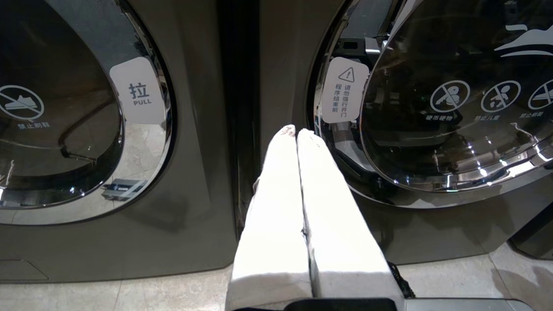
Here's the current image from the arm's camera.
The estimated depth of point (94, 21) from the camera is 34 cm.
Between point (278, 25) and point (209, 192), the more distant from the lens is point (209, 192).
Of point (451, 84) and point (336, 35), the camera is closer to point (336, 35).
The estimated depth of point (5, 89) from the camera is 39 cm.
